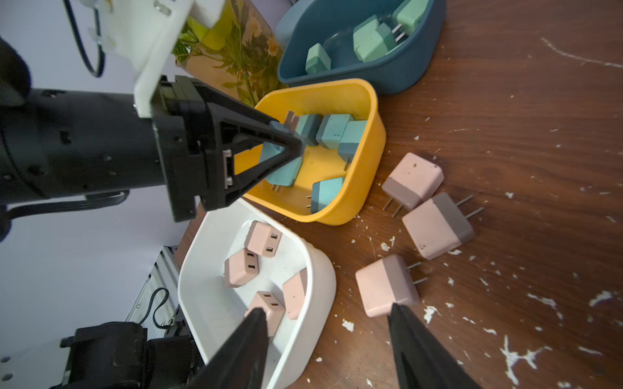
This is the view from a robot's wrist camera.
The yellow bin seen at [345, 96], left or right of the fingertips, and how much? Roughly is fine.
Right 1 inch.
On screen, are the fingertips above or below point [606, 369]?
In the 2D image, the fingertips are above point [606, 369].
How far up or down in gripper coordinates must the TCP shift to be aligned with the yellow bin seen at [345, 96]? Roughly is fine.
You'd move 3 inches up.
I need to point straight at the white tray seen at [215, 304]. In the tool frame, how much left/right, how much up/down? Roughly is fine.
Go 6 inches left and 8 inches down.
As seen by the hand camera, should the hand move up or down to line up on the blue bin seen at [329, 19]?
Up.
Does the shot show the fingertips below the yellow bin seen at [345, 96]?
Yes.
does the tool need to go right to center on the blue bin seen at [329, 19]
Yes.
